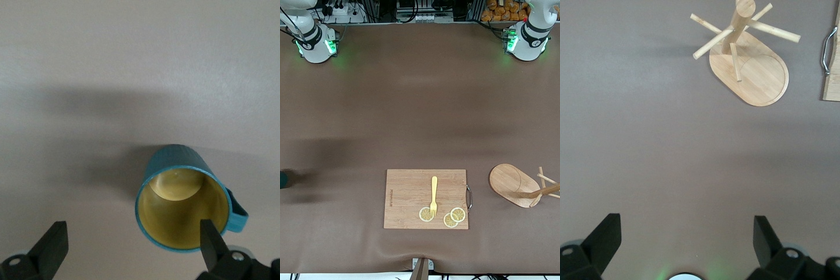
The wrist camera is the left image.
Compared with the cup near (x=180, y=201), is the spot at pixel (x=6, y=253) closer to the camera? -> no
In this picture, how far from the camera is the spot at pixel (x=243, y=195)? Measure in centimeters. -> 27.7 centimeters
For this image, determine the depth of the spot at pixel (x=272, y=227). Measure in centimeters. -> 28.2 centimeters
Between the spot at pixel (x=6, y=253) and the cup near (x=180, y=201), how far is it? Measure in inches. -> 10.2 inches
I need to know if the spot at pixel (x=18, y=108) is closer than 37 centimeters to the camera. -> yes
